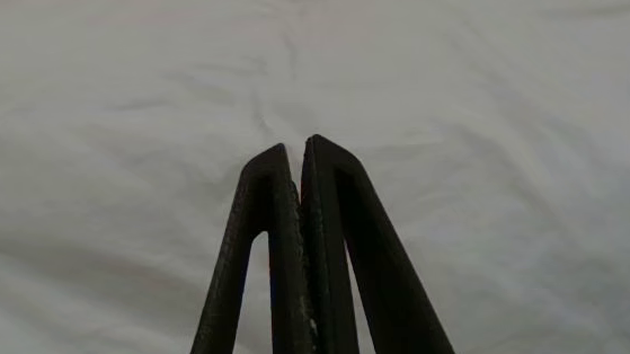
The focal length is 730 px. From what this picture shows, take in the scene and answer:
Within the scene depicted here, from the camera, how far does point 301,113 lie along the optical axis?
1.529 feet

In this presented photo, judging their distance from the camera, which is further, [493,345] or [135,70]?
[135,70]

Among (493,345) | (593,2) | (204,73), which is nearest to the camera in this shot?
(493,345)

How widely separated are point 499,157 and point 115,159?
23.6 centimetres

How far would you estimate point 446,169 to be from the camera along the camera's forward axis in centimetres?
45.5

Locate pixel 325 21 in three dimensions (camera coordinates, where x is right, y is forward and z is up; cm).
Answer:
(0.6, 51.6, 10.7)

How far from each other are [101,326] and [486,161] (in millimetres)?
264

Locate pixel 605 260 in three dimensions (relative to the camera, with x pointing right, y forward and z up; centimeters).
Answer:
(16.6, 44.1, -4.9)

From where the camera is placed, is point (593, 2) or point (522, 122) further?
point (593, 2)

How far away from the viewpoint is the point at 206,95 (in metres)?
0.47

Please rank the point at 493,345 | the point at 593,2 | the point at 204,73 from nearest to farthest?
the point at 493,345
the point at 204,73
the point at 593,2

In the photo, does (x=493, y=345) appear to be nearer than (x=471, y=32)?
Yes

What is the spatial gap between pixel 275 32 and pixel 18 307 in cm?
25.5

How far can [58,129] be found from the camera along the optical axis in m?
0.46

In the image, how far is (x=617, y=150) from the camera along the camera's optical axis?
0.45 m

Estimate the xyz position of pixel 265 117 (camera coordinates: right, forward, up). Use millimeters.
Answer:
(-32, 467, 37)

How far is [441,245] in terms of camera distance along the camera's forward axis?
17.60 inches

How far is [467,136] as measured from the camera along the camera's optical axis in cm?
46.1

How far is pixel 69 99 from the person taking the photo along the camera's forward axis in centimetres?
47.1

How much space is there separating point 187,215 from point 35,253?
0.11 m

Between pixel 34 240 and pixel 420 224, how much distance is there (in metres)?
0.24

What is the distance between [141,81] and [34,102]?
0.235ft

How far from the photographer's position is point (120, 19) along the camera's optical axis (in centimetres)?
51.5
